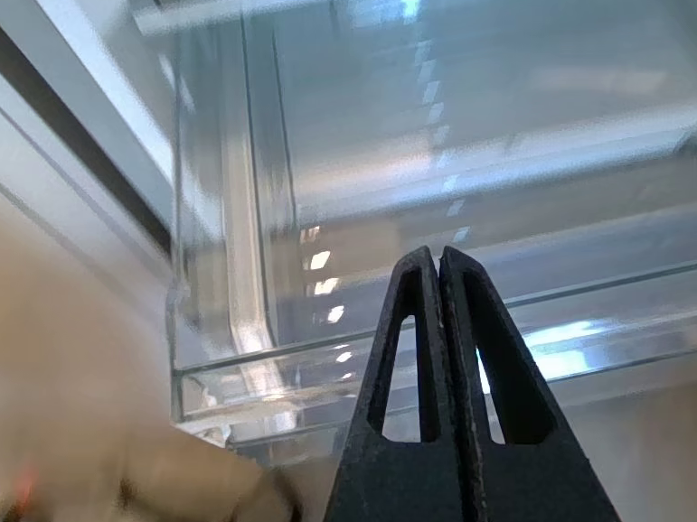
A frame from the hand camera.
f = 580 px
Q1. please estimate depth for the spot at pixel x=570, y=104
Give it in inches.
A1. 18.6 inches.

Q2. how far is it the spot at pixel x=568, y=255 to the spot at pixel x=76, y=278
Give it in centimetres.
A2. About 46.9 centimetres, straight-line.

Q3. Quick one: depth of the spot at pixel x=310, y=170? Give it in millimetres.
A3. Roughly 489 millimetres.

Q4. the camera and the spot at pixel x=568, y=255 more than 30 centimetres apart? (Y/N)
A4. Y.

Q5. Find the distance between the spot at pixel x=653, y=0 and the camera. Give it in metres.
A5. The depth is 0.495 metres.

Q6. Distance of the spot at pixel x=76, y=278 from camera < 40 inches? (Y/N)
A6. Y.

